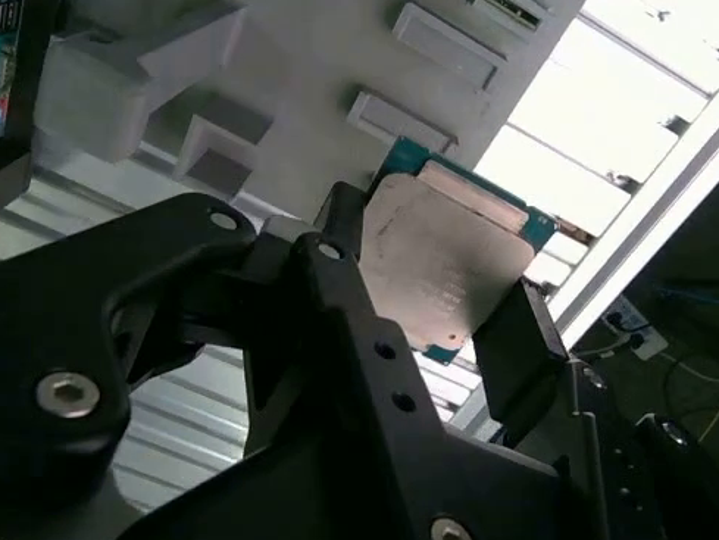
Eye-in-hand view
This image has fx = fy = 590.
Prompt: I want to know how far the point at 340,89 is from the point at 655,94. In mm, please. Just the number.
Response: 166

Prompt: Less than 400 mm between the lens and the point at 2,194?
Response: Yes

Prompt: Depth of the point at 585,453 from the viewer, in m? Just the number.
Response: 0.091

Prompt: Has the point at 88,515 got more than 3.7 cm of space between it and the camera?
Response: Yes

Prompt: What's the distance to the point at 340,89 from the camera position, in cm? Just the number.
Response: 30.7

